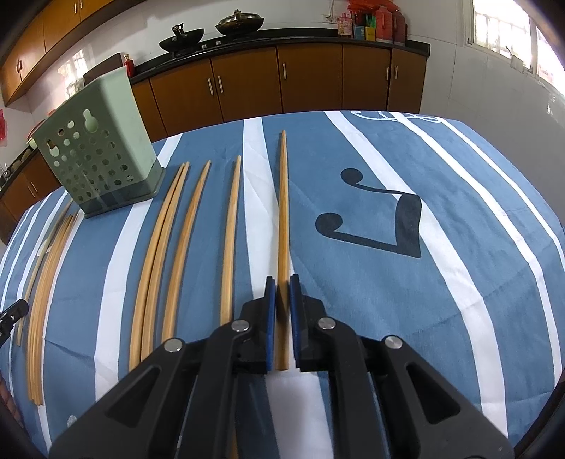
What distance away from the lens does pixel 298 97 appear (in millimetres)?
1183

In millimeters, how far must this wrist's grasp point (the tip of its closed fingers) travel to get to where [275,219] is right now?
60

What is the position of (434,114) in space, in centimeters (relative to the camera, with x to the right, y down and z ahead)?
(119.4, -90.1, 120.3)

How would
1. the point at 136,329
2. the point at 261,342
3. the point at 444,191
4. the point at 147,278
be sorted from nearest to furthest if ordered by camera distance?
the point at 261,342
the point at 136,329
the point at 147,278
the point at 444,191

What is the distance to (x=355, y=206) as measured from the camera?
0.561ft

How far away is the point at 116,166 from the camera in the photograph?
16.6 centimetres

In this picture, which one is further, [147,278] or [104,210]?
[104,210]

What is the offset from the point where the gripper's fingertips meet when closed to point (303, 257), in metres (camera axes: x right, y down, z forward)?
(0.013, -0.018, 0.015)

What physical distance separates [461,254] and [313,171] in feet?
0.516

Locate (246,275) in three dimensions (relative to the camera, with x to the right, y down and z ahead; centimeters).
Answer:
(-2.3, 3.0, 13.8)

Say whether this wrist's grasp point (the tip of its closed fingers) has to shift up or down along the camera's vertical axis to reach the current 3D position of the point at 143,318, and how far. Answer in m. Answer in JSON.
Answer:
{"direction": "down", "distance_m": 0.024}

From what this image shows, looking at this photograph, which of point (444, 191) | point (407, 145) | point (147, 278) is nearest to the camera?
point (147, 278)

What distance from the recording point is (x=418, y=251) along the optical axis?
0.451ft

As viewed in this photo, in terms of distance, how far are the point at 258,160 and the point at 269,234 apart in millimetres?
106

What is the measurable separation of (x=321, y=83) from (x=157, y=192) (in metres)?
1.331

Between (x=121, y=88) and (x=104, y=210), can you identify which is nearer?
(x=121, y=88)

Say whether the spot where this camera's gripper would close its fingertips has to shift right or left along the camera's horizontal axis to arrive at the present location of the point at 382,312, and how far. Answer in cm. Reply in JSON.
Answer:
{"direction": "right", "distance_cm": 5.9}

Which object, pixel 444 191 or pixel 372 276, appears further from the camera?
pixel 444 191

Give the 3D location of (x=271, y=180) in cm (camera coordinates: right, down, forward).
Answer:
(-1.0, -4.6, 20.1)

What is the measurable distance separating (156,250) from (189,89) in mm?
1254

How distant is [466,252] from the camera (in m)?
0.129

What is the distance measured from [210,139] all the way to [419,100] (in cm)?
182.9

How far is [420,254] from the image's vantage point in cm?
13.5

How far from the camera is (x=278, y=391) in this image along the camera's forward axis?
3.56 inches

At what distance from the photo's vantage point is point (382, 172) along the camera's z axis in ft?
0.661

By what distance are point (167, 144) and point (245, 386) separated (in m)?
0.338

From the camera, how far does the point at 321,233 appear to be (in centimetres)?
15.6
